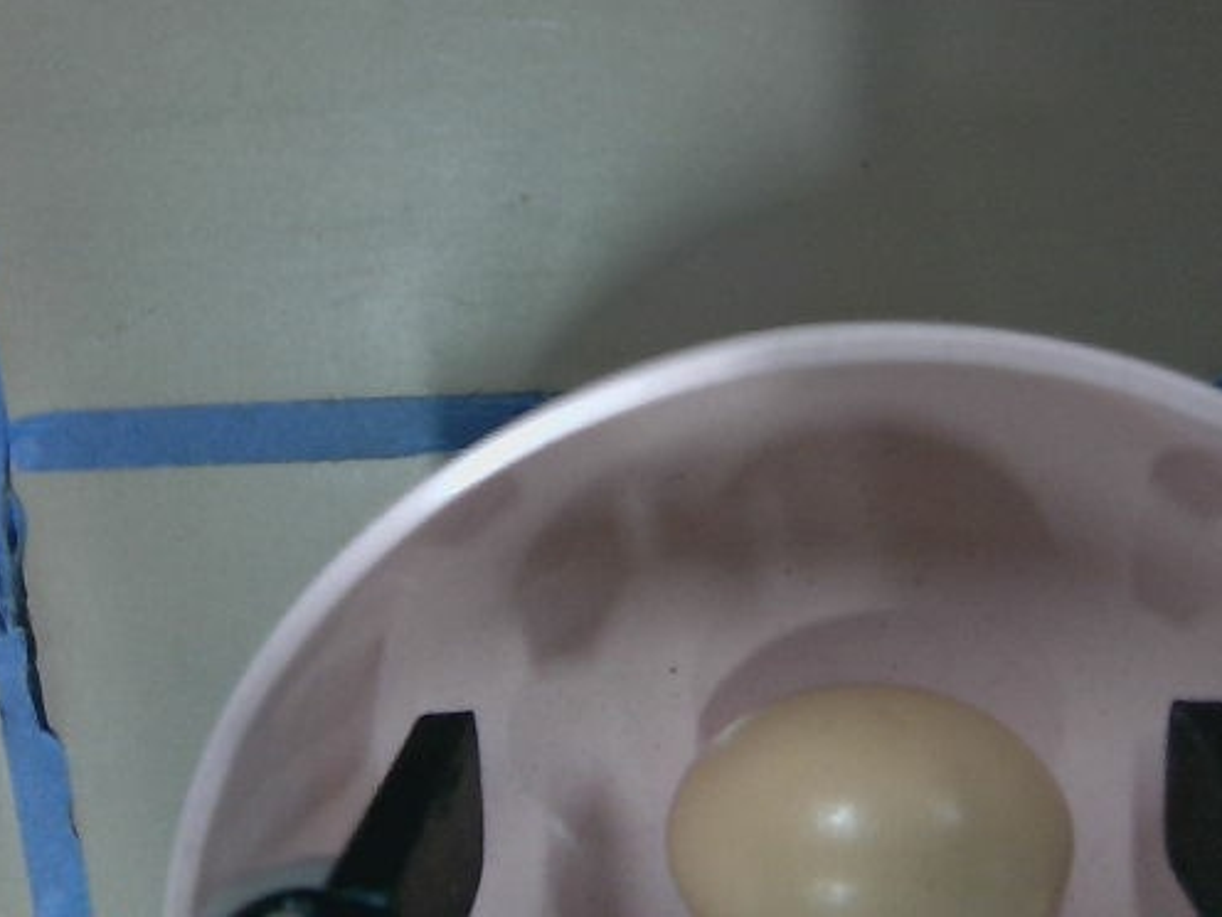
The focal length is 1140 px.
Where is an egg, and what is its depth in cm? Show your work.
Pixel: (848, 799)
Edges: (676, 801), (1063, 801)
Apparent span = 1063 − 676 = 387 px
Real span ≈ 5.5 cm
Distance from the camera = focal length × real span ÷ apparent span = 1140 × 5.5 ÷ 387 = 16.2 cm
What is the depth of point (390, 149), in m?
0.171
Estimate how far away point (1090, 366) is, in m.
0.106
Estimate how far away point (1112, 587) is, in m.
0.168
